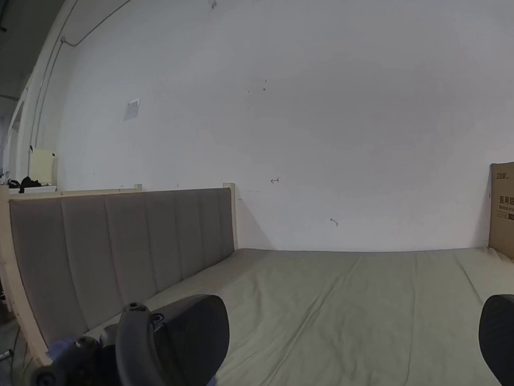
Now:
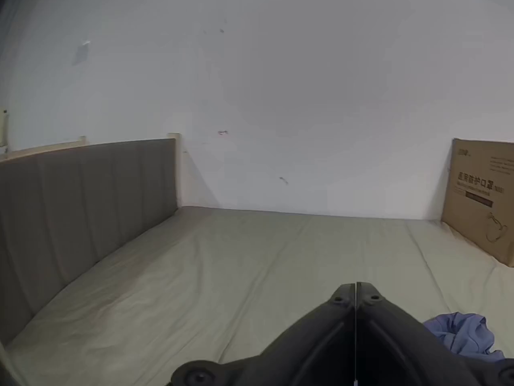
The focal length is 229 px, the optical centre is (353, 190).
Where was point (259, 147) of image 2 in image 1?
[309, 192]
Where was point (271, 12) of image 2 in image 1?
[304, 67]
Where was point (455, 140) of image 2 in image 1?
[492, 166]
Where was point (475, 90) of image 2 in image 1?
[503, 112]
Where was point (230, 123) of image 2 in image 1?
[280, 172]
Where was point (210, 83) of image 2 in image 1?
[257, 136]
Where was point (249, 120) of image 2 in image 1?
[297, 167]
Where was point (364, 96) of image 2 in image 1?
[400, 135]
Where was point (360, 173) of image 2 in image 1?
[404, 208]
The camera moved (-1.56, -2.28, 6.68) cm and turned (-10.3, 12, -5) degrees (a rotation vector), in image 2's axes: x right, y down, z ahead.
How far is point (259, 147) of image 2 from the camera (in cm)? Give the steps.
Same point in image 1: (309, 192)
Lens distortion: too large to triangulate
Depth by eye ≈ 107.1 cm
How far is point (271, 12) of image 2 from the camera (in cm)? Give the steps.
Same point in image 1: (304, 67)
Lens distortion: too large to triangulate
Depth by eye ≈ 91.6 cm
